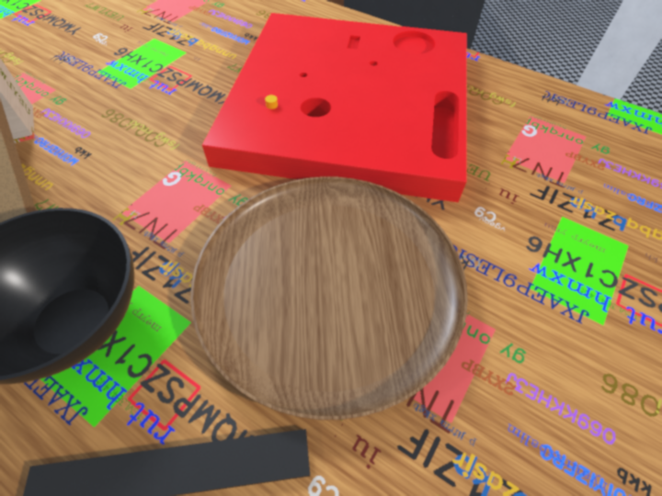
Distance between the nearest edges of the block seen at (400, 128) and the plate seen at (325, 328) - 5 mm
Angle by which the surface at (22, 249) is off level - 63°
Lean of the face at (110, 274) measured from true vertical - 42°
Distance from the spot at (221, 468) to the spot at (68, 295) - 156 mm
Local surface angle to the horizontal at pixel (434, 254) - 20°
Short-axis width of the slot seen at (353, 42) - 11 mm
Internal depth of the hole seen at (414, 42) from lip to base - 6 mm
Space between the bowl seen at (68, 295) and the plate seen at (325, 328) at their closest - 34 mm
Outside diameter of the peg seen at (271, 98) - 10 mm
